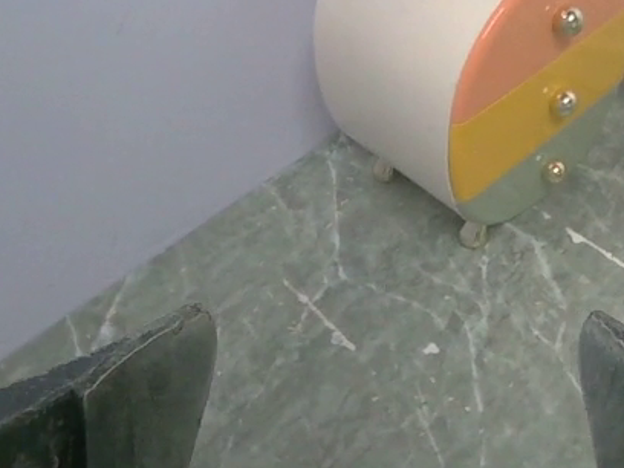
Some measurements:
farther from lens, the spot at (448,37) or the spot at (300,377): the spot at (300,377)
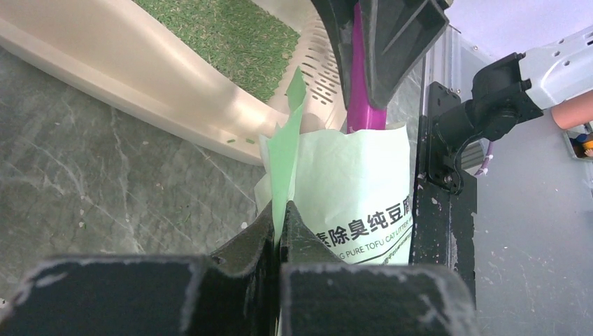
farther from lens, the spot at (322,64) or the spot at (461,136): the spot at (461,136)
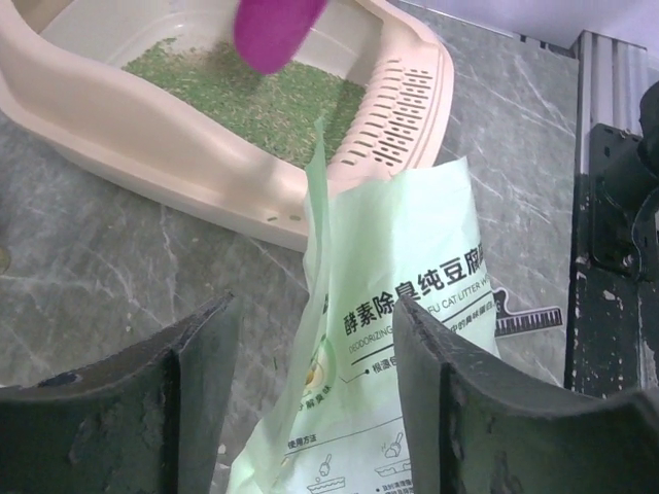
farther from lens, the spot at (91,471) or the spot at (165,320): the spot at (165,320)
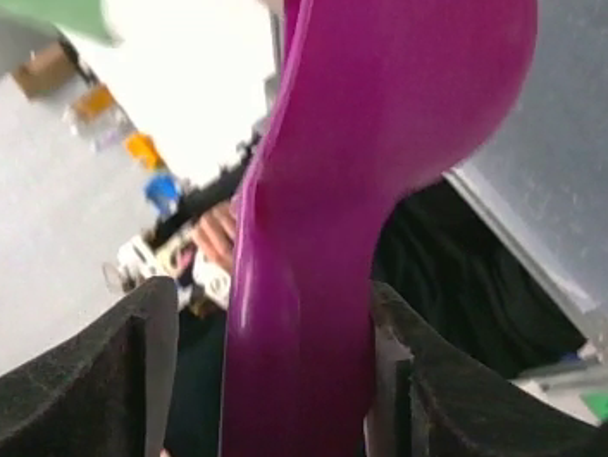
farther from lens, the spot at (395,363) or the spot at (136,26): the spot at (136,26)
